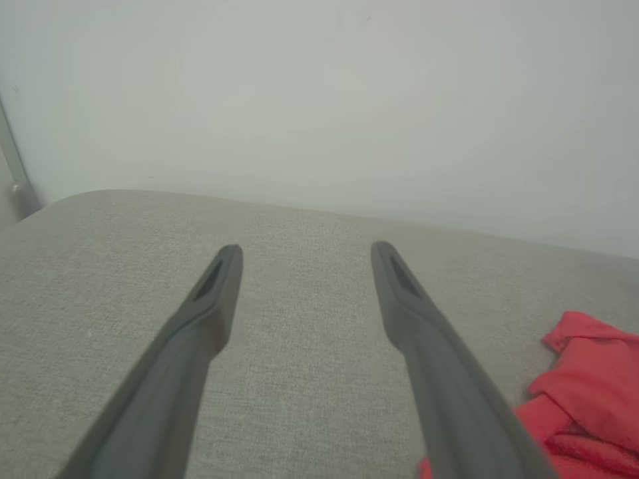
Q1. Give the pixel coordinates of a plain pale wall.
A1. (325, 100)

